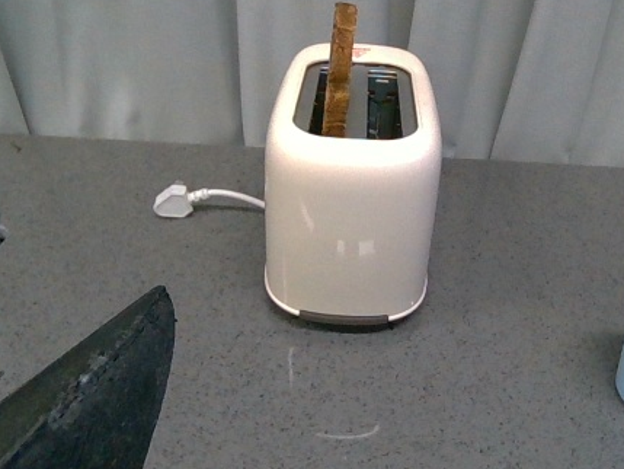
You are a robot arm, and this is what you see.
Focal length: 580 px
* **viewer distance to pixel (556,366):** 444 mm.
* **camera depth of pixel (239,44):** 651 mm.
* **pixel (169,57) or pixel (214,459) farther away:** Pixel (169,57).
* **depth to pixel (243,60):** 657 mm.
